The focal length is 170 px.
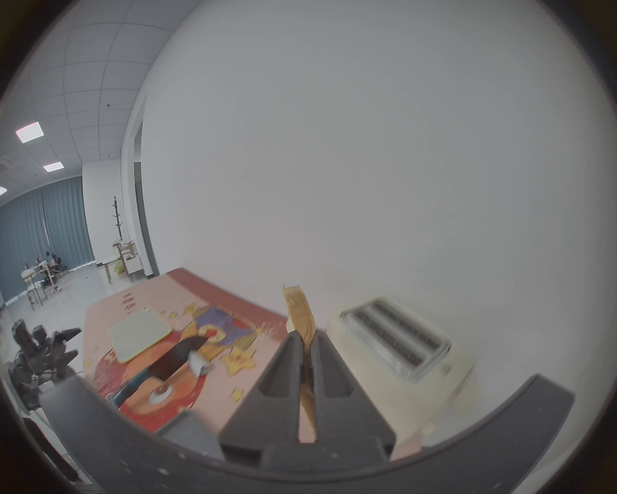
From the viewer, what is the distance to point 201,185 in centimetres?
54.7

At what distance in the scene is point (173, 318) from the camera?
0.44 m

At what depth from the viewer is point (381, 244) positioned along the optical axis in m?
0.29

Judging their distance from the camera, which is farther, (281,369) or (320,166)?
(320,166)

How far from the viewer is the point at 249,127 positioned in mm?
371

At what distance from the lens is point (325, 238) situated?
348 mm

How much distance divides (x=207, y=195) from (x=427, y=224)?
656 millimetres

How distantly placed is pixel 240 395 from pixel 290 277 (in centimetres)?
29.1

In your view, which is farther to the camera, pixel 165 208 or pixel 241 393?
pixel 165 208

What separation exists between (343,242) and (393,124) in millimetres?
237

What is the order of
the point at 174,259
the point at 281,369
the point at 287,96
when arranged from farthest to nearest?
1. the point at 174,259
2. the point at 287,96
3. the point at 281,369

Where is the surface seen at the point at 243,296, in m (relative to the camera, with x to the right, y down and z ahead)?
(-0.236, 0.179, 0.570)

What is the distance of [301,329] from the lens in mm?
84

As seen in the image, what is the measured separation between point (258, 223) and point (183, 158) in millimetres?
523

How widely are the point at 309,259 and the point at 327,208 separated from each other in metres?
0.12

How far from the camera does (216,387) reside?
0.25 m

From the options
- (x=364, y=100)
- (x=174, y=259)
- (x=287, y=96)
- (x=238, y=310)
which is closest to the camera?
(x=364, y=100)

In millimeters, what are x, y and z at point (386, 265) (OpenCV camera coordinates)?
(146, 35, 298)

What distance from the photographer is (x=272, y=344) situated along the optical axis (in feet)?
1.24

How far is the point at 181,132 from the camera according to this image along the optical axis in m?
0.51

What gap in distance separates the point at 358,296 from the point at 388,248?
125mm

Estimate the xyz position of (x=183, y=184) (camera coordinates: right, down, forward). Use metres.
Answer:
(-0.560, -0.279, 0.611)

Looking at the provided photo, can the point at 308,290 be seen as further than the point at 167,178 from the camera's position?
No
